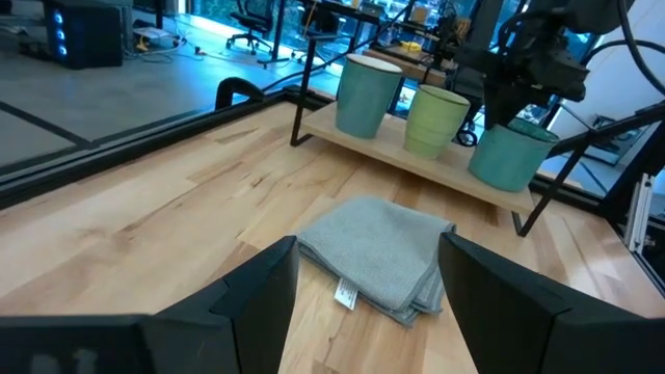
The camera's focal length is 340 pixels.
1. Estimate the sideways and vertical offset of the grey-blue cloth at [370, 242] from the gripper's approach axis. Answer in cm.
2.8cm to the right; 13.1cm down
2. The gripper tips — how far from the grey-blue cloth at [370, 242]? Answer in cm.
Approximately 27.7cm
